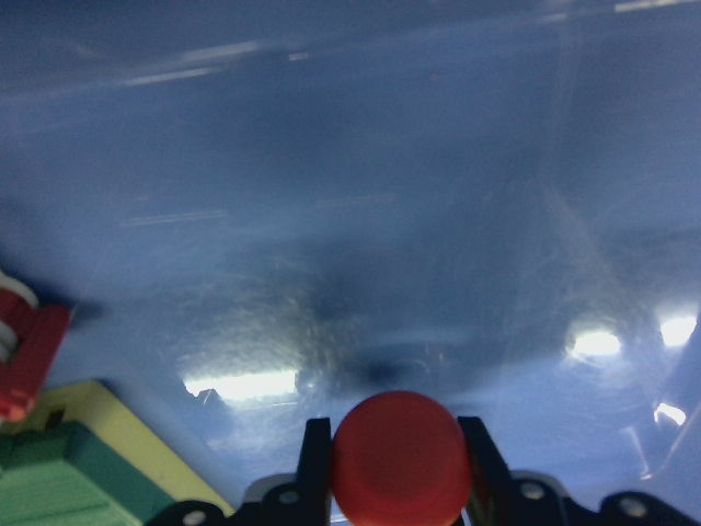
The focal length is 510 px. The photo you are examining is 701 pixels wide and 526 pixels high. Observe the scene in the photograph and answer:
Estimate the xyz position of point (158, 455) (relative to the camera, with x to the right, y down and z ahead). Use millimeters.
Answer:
(-79, 77, 202)

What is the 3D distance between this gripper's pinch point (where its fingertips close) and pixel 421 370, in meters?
0.04

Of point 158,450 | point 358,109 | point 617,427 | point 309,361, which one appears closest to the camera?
point 358,109

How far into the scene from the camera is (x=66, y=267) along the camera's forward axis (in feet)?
0.48

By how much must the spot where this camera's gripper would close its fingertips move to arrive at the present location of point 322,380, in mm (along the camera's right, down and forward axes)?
(-24, -14, 29)

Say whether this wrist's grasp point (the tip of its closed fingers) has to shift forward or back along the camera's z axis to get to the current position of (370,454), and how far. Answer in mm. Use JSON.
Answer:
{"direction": "back", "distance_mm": 31}

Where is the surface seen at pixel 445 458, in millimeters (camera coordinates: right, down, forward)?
(23, 49, 127)

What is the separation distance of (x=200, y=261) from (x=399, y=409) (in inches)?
2.78

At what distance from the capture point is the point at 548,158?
0.13 m

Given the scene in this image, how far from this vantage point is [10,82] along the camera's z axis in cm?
11.3

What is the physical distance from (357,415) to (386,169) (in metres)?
0.07

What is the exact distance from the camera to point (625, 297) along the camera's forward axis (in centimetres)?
17.0

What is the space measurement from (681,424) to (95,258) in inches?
9.71

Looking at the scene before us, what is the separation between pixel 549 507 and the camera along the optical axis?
0.11m

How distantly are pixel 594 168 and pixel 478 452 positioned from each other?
8.2 cm

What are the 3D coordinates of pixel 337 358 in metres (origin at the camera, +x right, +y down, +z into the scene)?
(-0.006, 0.035, 0.182)

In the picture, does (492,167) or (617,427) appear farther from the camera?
(617,427)

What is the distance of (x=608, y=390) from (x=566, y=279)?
72mm

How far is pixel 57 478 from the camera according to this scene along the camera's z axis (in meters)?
0.16

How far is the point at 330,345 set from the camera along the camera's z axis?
17.7cm

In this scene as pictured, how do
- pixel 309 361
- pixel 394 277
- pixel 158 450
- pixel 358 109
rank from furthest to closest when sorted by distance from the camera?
pixel 158 450 > pixel 309 361 > pixel 394 277 > pixel 358 109

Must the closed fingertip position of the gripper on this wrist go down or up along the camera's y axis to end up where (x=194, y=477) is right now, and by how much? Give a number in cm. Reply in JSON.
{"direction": "down", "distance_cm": 3.6}

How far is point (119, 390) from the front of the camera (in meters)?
0.19

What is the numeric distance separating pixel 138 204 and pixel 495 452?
0.376ft

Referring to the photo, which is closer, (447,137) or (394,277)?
(447,137)

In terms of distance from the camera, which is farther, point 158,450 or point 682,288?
point 158,450

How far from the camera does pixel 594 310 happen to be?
0.569ft
